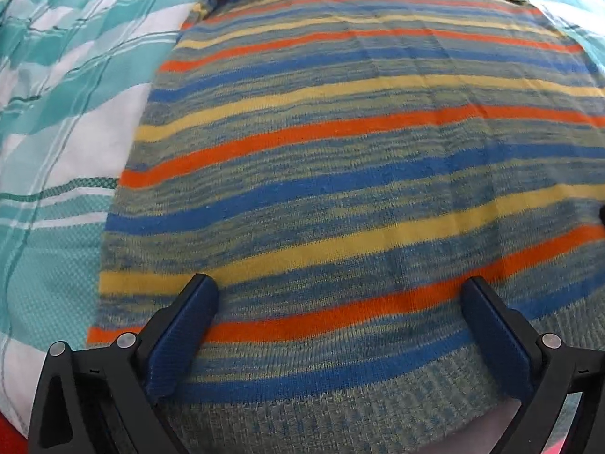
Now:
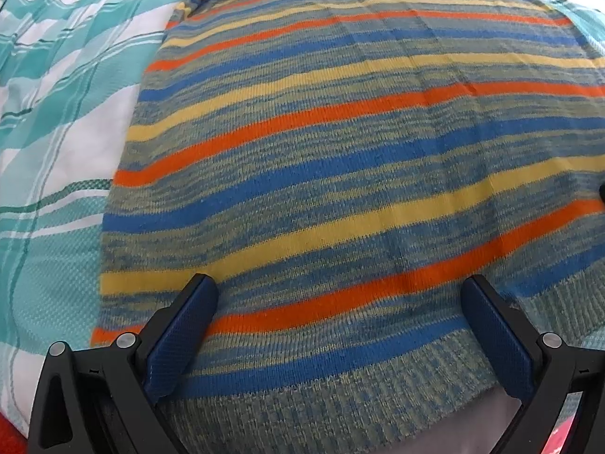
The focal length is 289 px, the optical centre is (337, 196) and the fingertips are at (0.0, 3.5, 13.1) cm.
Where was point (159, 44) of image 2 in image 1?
[173, 44]
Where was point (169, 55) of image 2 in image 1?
[183, 56]
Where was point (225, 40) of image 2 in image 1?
[240, 45]
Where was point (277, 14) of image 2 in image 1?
[293, 24]
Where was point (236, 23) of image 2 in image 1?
[252, 29]
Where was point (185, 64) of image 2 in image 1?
[199, 67]
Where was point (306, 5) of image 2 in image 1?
[323, 17]
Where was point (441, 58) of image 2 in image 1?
[454, 79]
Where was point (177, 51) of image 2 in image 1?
[191, 53]
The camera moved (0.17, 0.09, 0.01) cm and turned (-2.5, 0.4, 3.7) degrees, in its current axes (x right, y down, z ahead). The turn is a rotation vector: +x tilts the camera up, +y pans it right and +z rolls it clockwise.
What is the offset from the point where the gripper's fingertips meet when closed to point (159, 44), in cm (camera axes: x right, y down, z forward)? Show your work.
Same point in image 1: (173, 44)
Lens distortion: too large to triangulate
Depth by eye ~ 17.5 cm
Right of the camera ~ -14.3 cm
Down from the camera ~ -12.1 cm
Offset = (right, down, depth) - fingertips = (-14.3, -12.1, 17.5) - (0.0, 3.5, 13.1) = (-14.3, -15.6, 4.4) cm
Between the fingers? no
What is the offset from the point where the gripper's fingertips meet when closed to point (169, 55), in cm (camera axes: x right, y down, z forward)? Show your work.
Same point in image 1: (183, 56)
Lens distortion: too large to triangulate
Depth by eye ~ 15.4 cm
Right of the camera ~ -11.4 cm
Down from the camera ~ -9.5 cm
Offset = (right, down, depth) - fingertips = (-11.4, -9.5, 15.4) - (0.0, 3.5, 13.1) = (-11.4, -13.0, 2.3) cm
Between the fingers? no
